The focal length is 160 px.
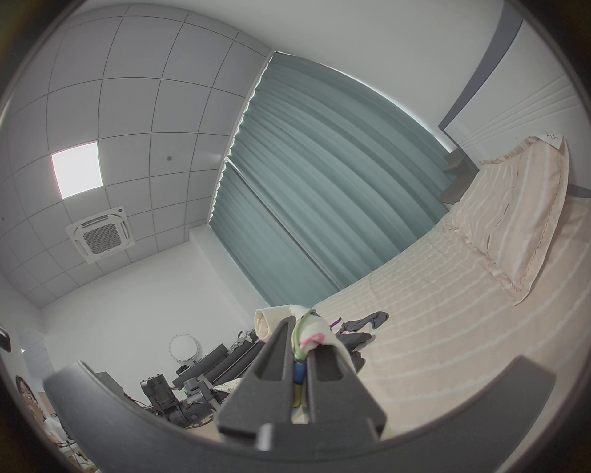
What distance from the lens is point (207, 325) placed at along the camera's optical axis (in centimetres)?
235.0

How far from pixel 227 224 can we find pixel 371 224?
7.987 ft

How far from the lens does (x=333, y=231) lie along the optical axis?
5.557 ft

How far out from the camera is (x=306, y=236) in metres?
1.913

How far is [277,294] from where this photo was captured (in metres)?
2.632

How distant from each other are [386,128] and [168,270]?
390.2 cm

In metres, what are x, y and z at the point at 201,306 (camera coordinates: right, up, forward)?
(-1.730, -1.273, 2.480)

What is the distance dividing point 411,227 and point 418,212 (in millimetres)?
153

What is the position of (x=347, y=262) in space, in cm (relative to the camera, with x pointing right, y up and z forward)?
(57.7, -29.0, 170.8)

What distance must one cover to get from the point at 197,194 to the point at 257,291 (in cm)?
209.0

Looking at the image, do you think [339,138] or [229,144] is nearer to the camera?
[339,138]

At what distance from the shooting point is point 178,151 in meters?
1.613

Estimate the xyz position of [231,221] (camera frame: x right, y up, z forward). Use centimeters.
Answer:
(-117.3, 26.8, 272.8)

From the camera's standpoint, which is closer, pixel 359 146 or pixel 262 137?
pixel 359 146

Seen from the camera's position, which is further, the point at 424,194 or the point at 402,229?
the point at 402,229

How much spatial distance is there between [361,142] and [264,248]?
1908mm

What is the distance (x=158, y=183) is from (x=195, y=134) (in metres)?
0.838

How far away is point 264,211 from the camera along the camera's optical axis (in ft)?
7.160

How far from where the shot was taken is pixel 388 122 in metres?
1.071

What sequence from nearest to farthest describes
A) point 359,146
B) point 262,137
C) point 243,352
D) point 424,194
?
point 424,194, point 359,146, point 262,137, point 243,352

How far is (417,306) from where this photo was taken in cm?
49.4

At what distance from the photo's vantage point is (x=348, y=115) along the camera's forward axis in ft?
3.990

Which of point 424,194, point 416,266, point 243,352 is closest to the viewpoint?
point 416,266
